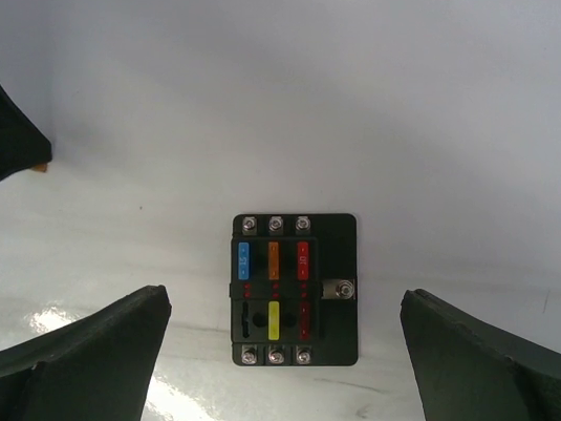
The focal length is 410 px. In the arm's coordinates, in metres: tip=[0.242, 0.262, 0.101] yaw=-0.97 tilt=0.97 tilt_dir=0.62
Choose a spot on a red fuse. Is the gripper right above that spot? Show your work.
Red fuse: pixel (302, 249)
Going straight down, the gripper lands at: (286, 293)
Gap right in the picture ≈ 0.009 m
Gap up in the picture ≈ 0.022 m
Picture right, in the arm's axes = (cos(yaw), sin(yaw)) = (cos(-0.97), sin(-0.97)) = (0.565, -0.825)
Picture up, in the arm's axes = (-sin(yaw), cos(yaw)) = (0.825, 0.565)
Move = gap right × picture right + gap up × picture up = 0.009 × (0.565, -0.825) + 0.022 × (0.825, 0.565) = (0.023, 0.005) m
Target = tip + move = (0.242, 0.262) + (0.023, 0.005) = (0.265, 0.267) m
Length of the move = √(0.023² + 0.005²) = 0.024 m
Lined up (within 0.02 m)? 0.024 ≥ 0.02, so no
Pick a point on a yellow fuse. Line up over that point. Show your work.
Yellow fuse: pixel (274, 307)
Going straight down, the gripper lands at: (286, 293)
Gap right in the picture ≈ -0.006 m
Gap up in the picture ≈ -0.007 m
Picture right, in the arm's axes = (cos(yaw), sin(yaw)) = (cos(-0.97), sin(-0.97)) = (0.565, -0.825)
Picture up, in the arm's axes = (-sin(yaw), cos(yaw)) = (0.825, 0.565)
Move = gap right × picture right + gap up × picture up = -0.006 × (0.565, -0.825) + (-0.007) × (0.825, 0.565) = (-0.009, 0.001) m
Target = tip + move = (0.242, 0.262) + (-0.009, 0.001) = (0.233, 0.263) m
Length of the move = √((-0.009)² + 0.001²) = 0.009 m
Lined up before moving (within 0.02 m)? 0.009 < 0.02, so yes
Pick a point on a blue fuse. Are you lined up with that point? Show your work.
Blue fuse: pixel (243, 247)
Going straight down, the gripper lands at: (286, 293)
Gap right in the picture ≈ -0.021 m
Gap up in the picture ≈ 0.023 m
Picture right, in the arm's axes = (cos(yaw), sin(yaw)) = (cos(-0.97), sin(-0.97)) = (0.565, -0.825)
Picture up, in the arm's axes = (-sin(yaw), cos(yaw)) = (0.825, 0.565)
Move = gap right × picture right + gap up × picture up = -0.021 × (0.565, -0.825) + 0.023 × (0.825, 0.565) = (0.007, 0.030) m
Target = tip + move = (0.242, 0.262) + (0.007, 0.030) = (0.249, 0.292) m
Length of the move = √(0.007² + 0.030²) = 0.031 m
Lined up (within 0.02 m)? 0.031 ≥ 0.02, so no
